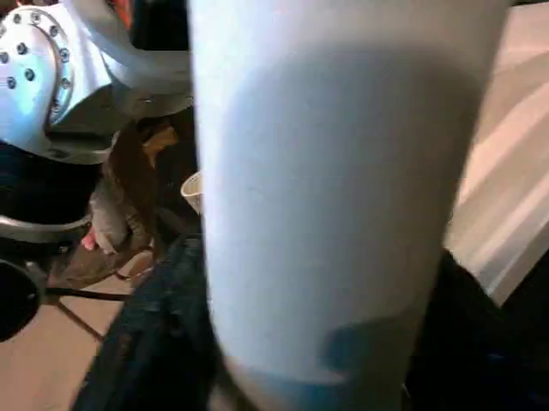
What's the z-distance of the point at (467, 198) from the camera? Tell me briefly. Approximately 338 mm.
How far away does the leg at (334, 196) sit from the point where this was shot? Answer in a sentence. The depth is 48 mm.
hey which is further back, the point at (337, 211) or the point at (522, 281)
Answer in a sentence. The point at (522, 281) is further away.
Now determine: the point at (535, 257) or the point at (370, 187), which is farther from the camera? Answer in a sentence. I'd go with the point at (535, 257).
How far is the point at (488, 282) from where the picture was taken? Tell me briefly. Maybe 256 mm.
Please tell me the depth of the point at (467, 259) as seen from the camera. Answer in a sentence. It's 278 mm away.
